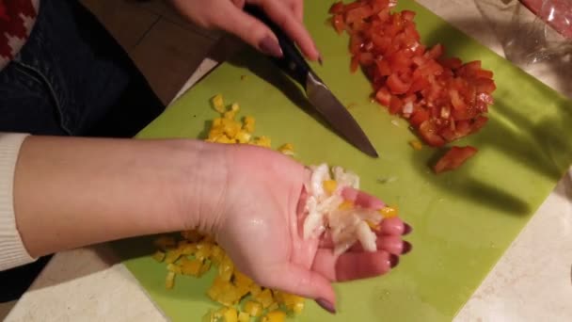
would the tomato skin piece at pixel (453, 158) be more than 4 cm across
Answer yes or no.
No.
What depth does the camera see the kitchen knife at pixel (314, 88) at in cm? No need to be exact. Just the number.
60
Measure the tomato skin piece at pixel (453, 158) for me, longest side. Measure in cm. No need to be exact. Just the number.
4
